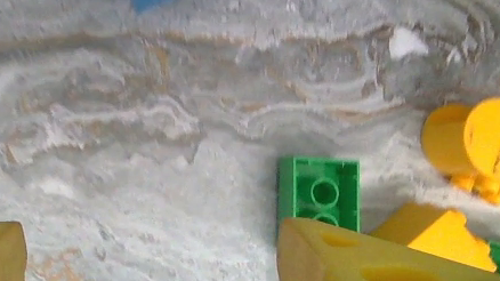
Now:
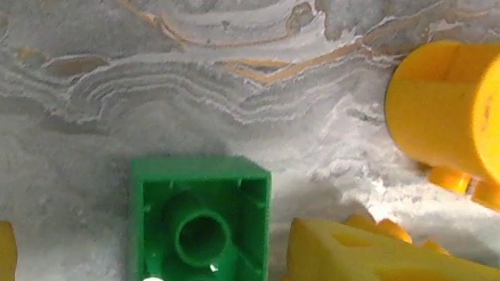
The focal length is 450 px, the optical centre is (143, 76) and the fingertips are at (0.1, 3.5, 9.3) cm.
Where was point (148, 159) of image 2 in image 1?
[290, 156]
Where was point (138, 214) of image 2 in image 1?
[291, 177]
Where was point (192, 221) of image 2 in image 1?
[318, 184]
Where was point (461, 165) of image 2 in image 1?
[465, 168]
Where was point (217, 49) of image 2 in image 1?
[324, 103]
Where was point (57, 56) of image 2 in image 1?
[242, 102]
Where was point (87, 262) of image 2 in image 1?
[254, 215]
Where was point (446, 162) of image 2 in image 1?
[459, 171]
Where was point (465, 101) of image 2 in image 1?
[461, 130]
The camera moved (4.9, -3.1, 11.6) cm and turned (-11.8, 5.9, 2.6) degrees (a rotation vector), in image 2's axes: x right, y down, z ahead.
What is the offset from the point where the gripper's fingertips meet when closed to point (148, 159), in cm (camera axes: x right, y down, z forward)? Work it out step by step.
Same point in image 1: (290, 156)
Lens distortion: small
Without the rotation = (290, 156) rotated by (11.8, -5.9, -2.6) degrees = (240, 56)
Disparity in y = 56 - 159 = -103 px
Pixels from centre = 56 - 76 = -20 px
Depth = (focal length * move down - pixels from centre * move ahead) / disparity = (450 * (-3.1) - (-20) * 11.6) / (-103) = (-1395 - (-232)) / (-103) = -1163 / (-103) = 11.3 cm
Right of the camera = (x - centre x) * depth / focal length = (148 - 143) * 11.3 / 450 = 0.1 cm
Down from the camera = (y - centre y) * depth / focal length = (159 - 76) * 11.3 / 450 = 2.1 cm
Offset = (right, down, depth) - fingertips = (0.1, 2.1, 11.3) - (0.1, 3.5, 9.3) = (0.0, -1.4, 2.0) cm
Between the fingers? no
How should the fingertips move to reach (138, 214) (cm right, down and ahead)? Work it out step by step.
Same point in image 1: (291, 177)
Lens distortion: small
Without the rotation = (291, 177) rotated by (11.8, -5.9, -2.6) degrees = (240, 76)
Disparity in y = 76 - 214 = -138 px
Pixels from centre = 76 - 76 = 0 px
Depth = (focal length * move down - pixels from centre * move ahead) / disparity = (450 * (-3.1) - 0 * 11.6) / (-138) = (-1395 - 0) / (-138) = -1395 / (-138) = 10.1 cm
Right of the camera = (x - centre x) * depth / focal length = (138 - 143) * 10.1 / 450 = -0.1 cm
Down from the camera = (y - centre y) * depth / focal length = (214 - 76) * 10.1 / 450 = 3.1 cm
Offset = (right, down, depth) - fingertips = (-0.1, 3.1, 10.1) - (0.1, 3.5, 9.3) = (-0.2, -0.4, 0.8) cm
Between the fingers? maybe
